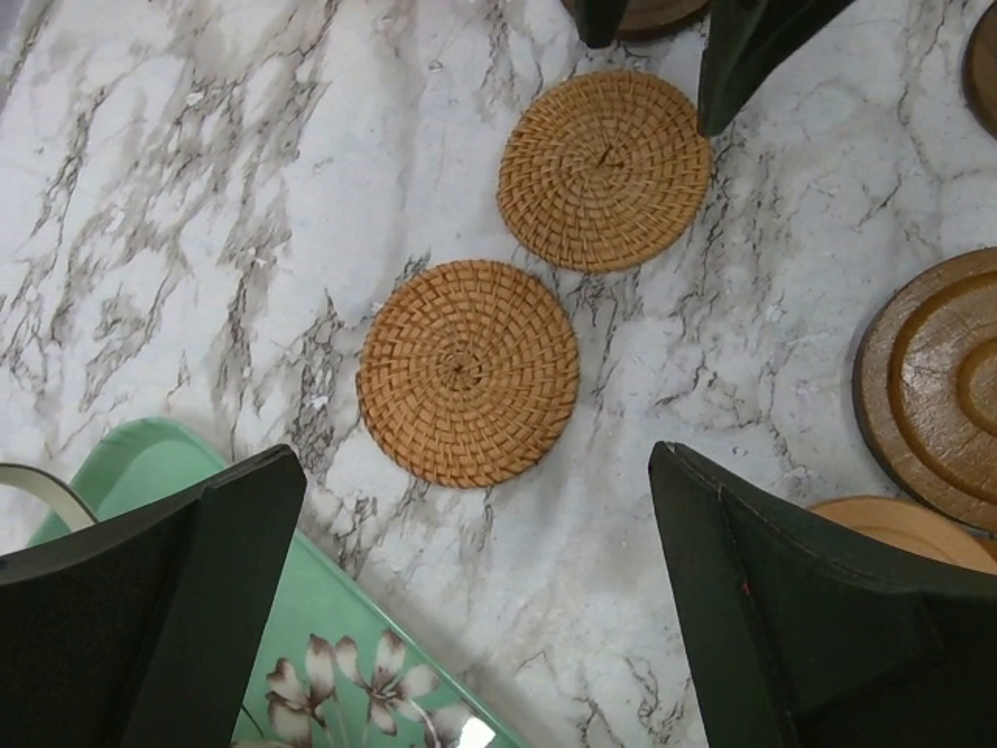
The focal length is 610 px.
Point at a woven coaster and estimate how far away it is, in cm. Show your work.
Location: (469, 359)
Edge pixels: (418, 476), (520, 271)
Size in pixels = sqrt((520 - 418)^2 + (476 - 271)^2) = 229 px
Real size ≈ 10.6 cm
Distance = focal length * real size / size in pixels = 610 * 10.6 / 229 = 28.2 cm
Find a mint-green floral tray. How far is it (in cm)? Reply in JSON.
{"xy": [340, 678], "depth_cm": 27.8}
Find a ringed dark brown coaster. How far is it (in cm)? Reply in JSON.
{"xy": [926, 365], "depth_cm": 23.4}
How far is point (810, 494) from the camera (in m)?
0.245
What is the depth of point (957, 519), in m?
0.224
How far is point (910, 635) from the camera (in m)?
0.057
